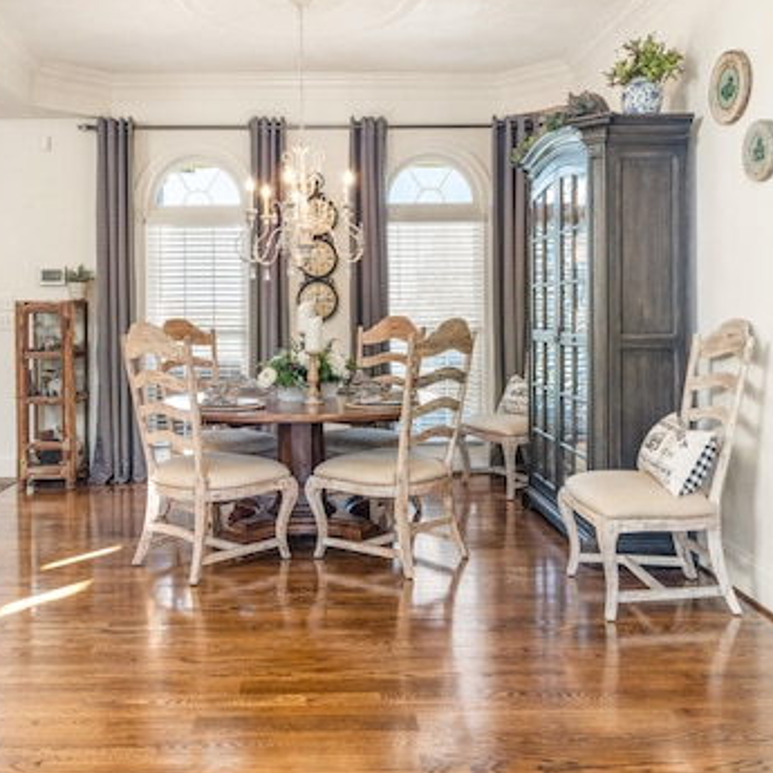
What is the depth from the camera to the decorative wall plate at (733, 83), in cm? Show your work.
Opposite edges: (730, 50), (730, 125)
Actual span across the view ~ 33.5 cm
Span in the image = 125 - 50 = 75 px
Focal length ~ 780 px
Depth = focal length * actual span / span in the image = 780 * 33.5 / 75 = 348.4 cm
